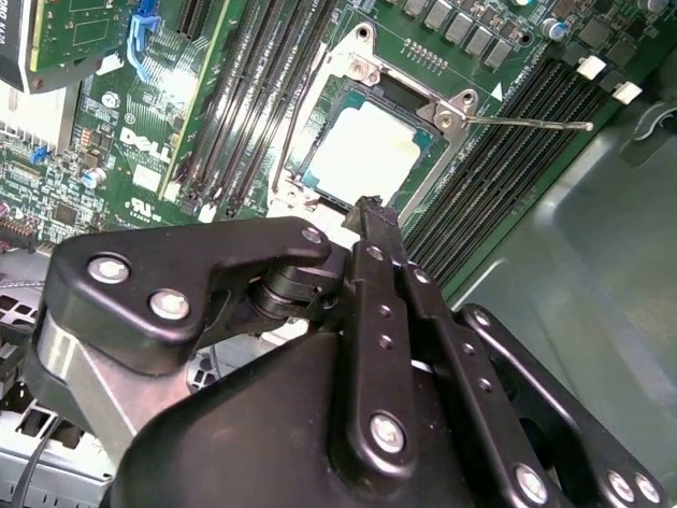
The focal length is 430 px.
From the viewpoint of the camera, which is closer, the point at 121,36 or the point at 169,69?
the point at 121,36

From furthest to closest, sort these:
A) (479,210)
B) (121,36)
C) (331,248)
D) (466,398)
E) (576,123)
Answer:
(479,210) > (576,123) > (121,36) > (331,248) > (466,398)

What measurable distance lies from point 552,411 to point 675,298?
0.076m

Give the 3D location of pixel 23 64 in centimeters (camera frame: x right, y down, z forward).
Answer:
(-9.5, -5.7, 12.6)

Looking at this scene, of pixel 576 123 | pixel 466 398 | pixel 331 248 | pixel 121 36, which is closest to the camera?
pixel 466 398

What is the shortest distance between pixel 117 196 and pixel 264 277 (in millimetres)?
164

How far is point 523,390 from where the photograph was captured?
0.354ft

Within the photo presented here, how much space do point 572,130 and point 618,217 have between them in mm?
49

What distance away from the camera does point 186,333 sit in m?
0.069

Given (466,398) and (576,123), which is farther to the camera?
(576,123)

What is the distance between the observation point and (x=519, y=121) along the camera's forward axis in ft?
0.626

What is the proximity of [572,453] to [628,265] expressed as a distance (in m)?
0.100

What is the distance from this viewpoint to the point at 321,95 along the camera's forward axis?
0.640 feet

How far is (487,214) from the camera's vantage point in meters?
0.225

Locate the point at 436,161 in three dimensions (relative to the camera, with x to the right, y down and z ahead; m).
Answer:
(0.049, -0.046, 0.211)

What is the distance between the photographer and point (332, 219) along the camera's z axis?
22.6 cm

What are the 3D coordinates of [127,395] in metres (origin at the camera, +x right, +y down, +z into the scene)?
(-0.033, 0.022, 0.066)

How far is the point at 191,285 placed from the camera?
78 millimetres

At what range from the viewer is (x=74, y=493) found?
0.247m

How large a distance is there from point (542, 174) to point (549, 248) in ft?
0.120

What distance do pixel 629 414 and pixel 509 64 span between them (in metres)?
0.145

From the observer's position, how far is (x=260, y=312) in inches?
4.41

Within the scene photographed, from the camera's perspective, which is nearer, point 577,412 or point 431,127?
point 577,412
